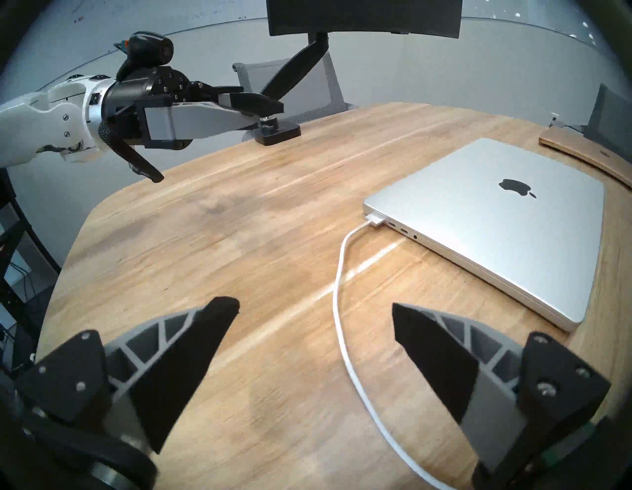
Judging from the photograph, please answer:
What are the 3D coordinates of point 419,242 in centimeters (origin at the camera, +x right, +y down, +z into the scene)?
(10.0, 0.2, 21.9)

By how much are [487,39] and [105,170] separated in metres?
2.993

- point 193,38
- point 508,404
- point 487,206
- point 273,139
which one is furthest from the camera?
point 193,38

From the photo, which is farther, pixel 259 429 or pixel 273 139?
pixel 273 139

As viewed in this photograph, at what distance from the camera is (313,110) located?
1.035 metres

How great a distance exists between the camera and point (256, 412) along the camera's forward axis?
131mm

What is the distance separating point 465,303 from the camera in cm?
16.9

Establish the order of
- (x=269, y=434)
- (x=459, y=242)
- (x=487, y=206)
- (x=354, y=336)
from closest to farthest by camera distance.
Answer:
(x=269, y=434), (x=354, y=336), (x=459, y=242), (x=487, y=206)

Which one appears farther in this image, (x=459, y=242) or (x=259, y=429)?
(x=459, y=242)

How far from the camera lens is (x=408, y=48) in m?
2.050

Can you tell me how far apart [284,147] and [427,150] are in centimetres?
28.5

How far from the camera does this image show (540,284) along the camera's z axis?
5.91 inches

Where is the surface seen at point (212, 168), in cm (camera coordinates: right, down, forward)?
(-20.1, -14.4, 46.8)

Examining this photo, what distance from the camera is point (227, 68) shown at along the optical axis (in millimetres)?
1445

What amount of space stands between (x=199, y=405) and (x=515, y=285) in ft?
0.761

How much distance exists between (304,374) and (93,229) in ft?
1.386

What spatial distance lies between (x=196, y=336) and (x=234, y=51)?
189.4 cm

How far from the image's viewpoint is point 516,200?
23.0 centimetres

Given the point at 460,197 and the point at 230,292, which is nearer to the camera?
the point at 230,292

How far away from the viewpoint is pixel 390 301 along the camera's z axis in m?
0.180

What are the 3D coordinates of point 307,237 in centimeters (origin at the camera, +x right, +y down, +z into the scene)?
(-0.5, -0.3, 25.5)

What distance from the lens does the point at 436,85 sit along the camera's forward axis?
2050 millimetres

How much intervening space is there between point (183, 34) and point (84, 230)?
5.090 ft
